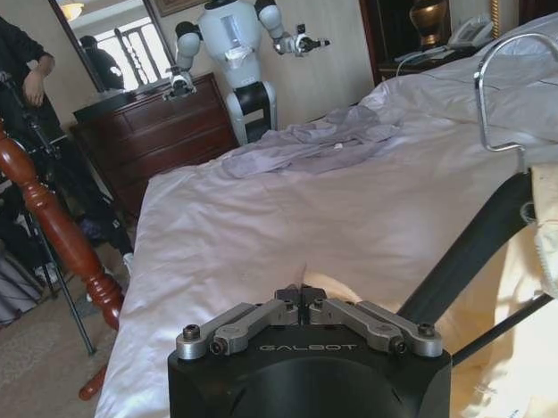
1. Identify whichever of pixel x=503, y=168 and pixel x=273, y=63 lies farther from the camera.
pixel x=273, y=63
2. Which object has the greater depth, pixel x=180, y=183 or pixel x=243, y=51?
pixel x=243, y=51
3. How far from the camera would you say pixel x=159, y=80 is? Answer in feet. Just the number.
10.1
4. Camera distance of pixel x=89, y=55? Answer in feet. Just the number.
9.4
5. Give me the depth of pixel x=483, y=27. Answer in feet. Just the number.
6.4
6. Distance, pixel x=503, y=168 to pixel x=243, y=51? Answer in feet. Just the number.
4.4
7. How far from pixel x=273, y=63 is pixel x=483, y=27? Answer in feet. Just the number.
6.1
